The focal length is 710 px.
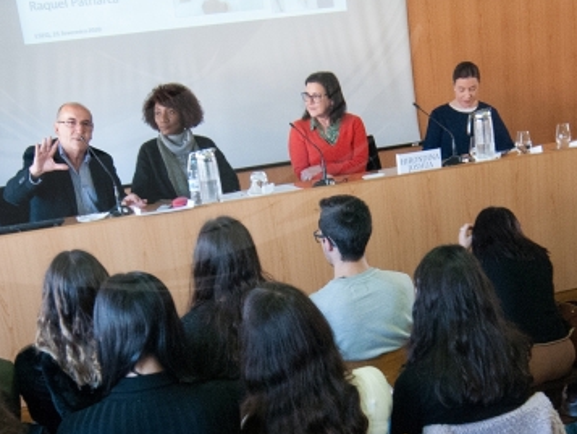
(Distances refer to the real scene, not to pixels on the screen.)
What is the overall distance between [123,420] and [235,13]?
9.50ft

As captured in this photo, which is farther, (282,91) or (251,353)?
(282,91)

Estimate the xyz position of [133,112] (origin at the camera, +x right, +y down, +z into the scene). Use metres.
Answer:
(-0.85, -0.57, 3.92)

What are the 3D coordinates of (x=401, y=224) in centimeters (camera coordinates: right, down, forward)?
(46, 3, 287)

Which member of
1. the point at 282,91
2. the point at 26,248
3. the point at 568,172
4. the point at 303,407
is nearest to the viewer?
the point at 303,407

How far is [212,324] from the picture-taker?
1817 mm

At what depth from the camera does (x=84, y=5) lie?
3.50m

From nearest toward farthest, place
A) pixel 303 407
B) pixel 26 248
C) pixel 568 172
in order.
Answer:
pixel 303 407 → pixel 26 248 → pixel 568 172

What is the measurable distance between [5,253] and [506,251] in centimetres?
169

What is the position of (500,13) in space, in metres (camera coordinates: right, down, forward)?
(1.39, -1.34, 4.57)

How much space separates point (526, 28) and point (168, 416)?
4.14 meters

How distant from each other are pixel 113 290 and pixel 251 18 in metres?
2.71

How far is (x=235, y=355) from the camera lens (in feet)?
5.73

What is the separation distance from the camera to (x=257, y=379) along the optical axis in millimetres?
1353

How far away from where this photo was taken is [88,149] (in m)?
2.95

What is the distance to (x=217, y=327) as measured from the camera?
5.92ft

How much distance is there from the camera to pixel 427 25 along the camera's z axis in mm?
4431

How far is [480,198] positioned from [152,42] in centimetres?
196

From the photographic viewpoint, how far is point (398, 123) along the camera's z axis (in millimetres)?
4422

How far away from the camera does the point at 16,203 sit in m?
2.87

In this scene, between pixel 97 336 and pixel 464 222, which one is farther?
pixel 464 222

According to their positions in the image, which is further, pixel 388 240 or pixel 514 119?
pixel 514 119

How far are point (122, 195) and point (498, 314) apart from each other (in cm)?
193
